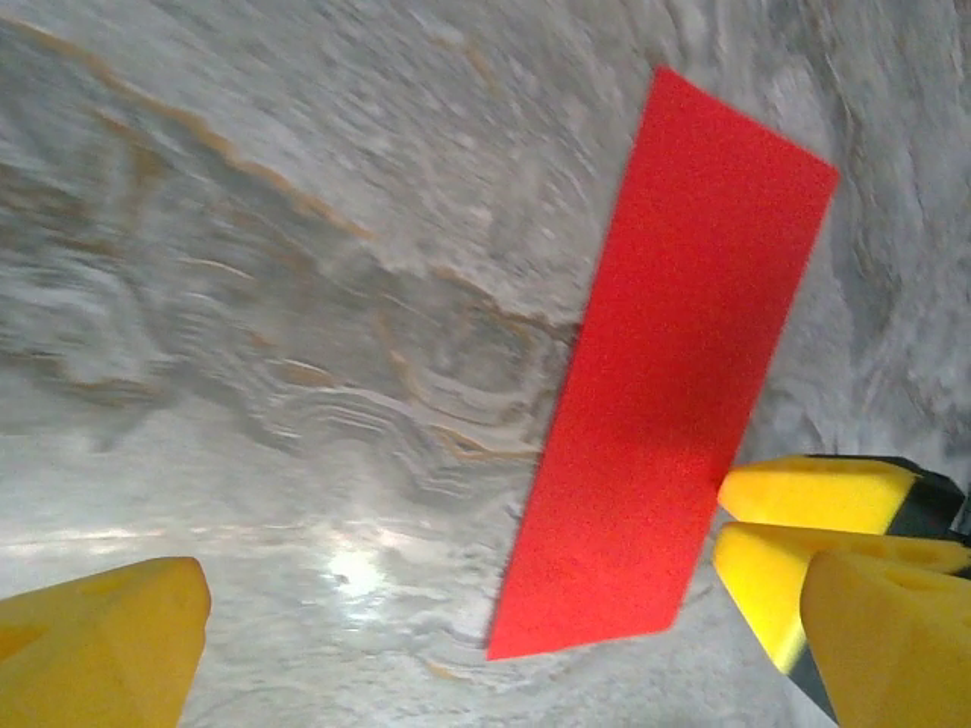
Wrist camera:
> Which side of the fingers is the red paper @ x=722, y=200 on, and how far over?
Right 7.5 cm.
